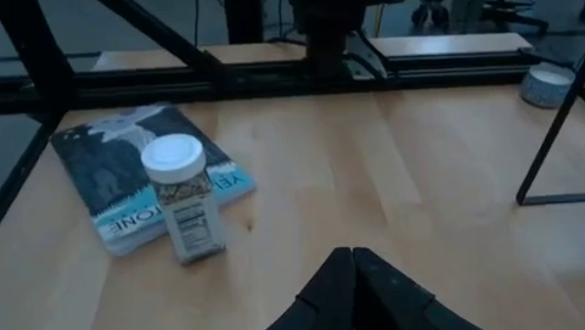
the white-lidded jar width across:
39 mm.
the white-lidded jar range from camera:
290 mm.
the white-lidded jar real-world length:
110 mm.
